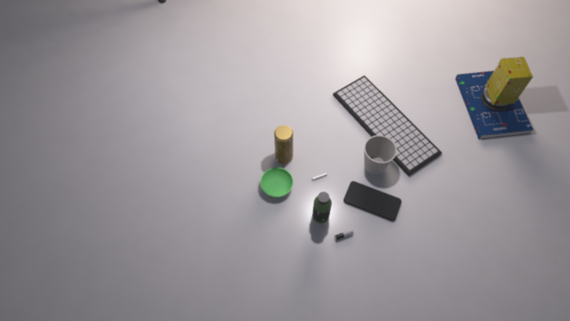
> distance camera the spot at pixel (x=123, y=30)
1.65 meters
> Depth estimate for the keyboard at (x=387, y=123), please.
1.43 meters
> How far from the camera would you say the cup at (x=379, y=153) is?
1.37 meters
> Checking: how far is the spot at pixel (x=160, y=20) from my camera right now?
1.68 meters
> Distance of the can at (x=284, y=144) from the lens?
1.28 meters
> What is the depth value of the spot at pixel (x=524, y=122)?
1.42 meters
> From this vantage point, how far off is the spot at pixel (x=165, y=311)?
1.17 meters
